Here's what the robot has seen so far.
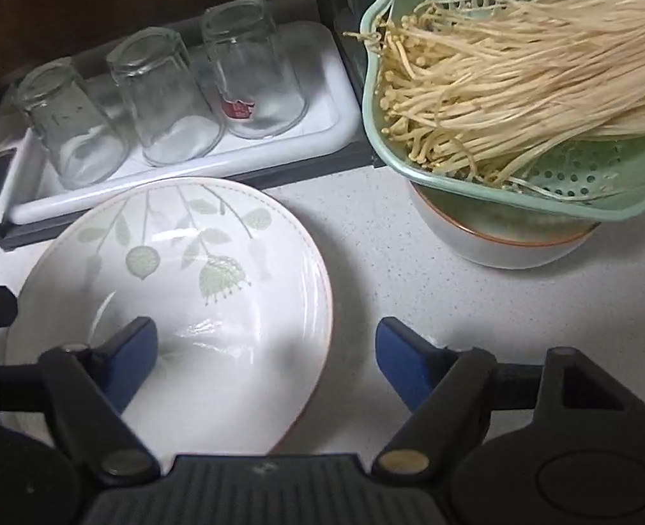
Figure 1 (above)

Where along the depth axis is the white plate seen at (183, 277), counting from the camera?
26.6 centimeters

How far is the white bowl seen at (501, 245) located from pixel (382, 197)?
10.8 centimeters

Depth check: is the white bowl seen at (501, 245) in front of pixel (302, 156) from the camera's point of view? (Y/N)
Y

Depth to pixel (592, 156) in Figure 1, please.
17.4 centimeters

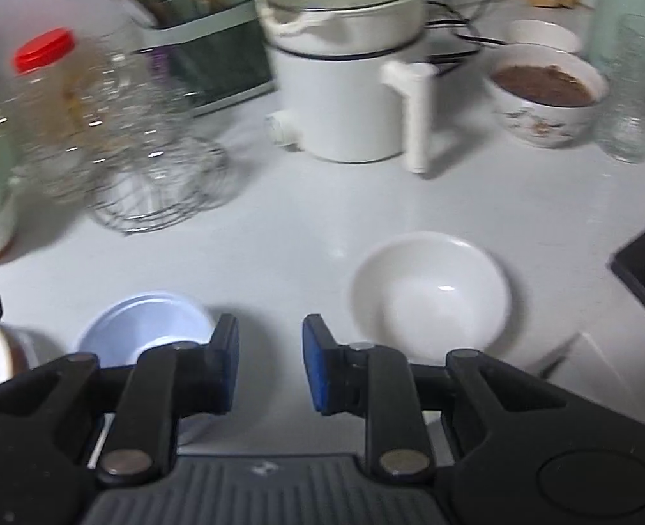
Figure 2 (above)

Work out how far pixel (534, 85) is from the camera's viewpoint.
48.2 centimeters

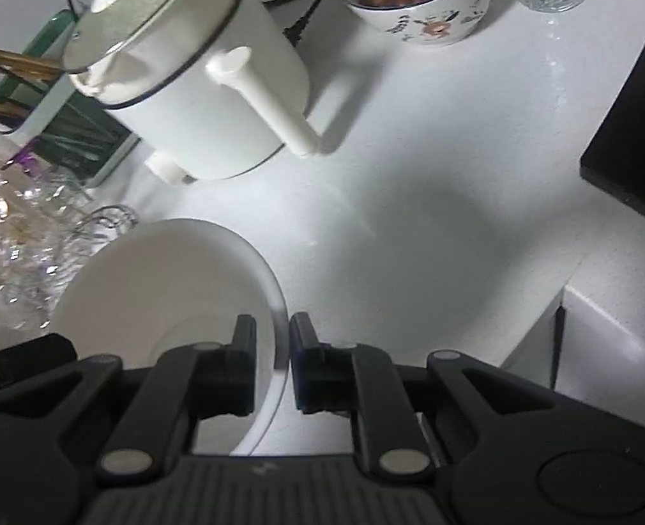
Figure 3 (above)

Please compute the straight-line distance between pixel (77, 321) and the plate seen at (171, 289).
4.2 centimeters

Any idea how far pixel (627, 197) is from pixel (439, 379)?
24.3 centimeters

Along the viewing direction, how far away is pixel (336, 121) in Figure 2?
45.3 centimeters

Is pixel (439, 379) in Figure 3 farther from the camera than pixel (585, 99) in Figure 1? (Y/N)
N

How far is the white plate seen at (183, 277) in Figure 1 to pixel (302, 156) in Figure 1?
10.4 centimeters

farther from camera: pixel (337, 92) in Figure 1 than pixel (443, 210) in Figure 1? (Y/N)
Y

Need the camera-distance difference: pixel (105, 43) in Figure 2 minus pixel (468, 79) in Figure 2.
-11.4 centimeters

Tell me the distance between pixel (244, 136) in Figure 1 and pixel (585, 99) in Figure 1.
22.4 centimeters

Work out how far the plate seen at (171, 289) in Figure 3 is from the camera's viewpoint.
18.2 centimeters

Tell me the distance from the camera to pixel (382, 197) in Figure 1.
28.4 centimeters

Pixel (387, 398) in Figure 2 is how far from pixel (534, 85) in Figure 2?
51.7 centimeters

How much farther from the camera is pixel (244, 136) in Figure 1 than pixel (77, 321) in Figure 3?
14.0 centimeters

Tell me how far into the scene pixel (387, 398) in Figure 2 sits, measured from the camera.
7.9 centimeters

